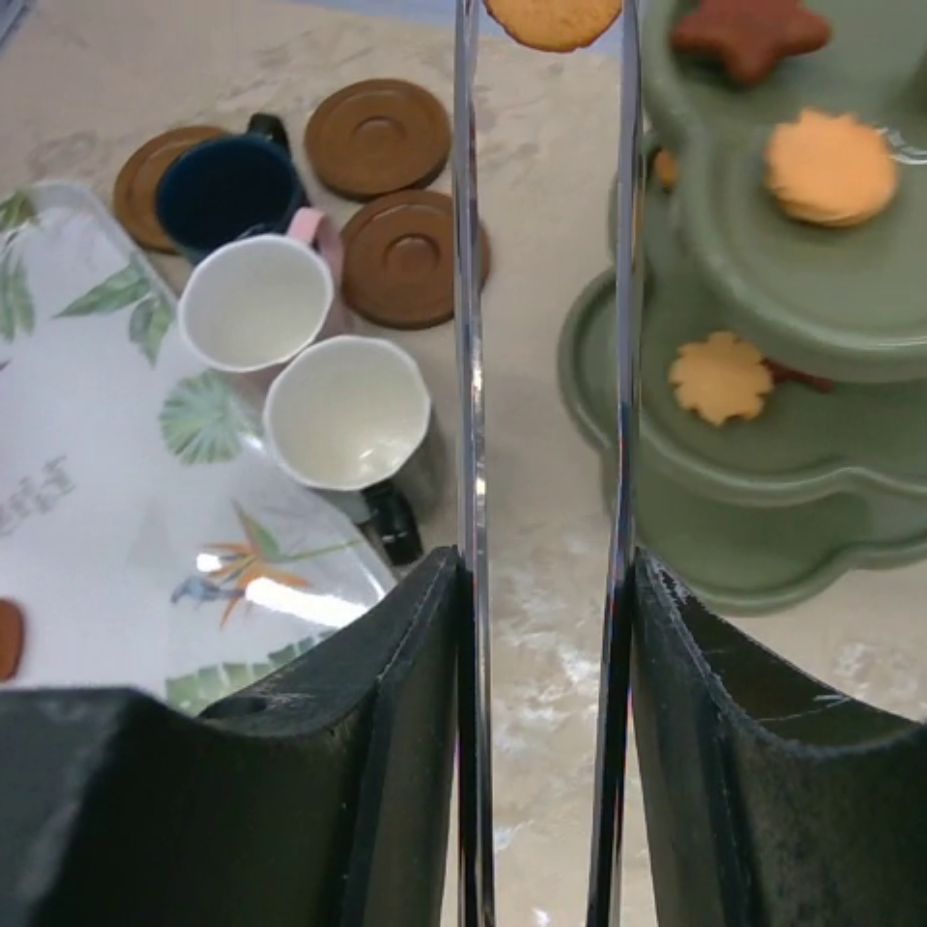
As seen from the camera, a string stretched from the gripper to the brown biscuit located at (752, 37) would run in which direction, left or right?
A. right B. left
A
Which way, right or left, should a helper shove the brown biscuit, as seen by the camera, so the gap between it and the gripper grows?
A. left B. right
B
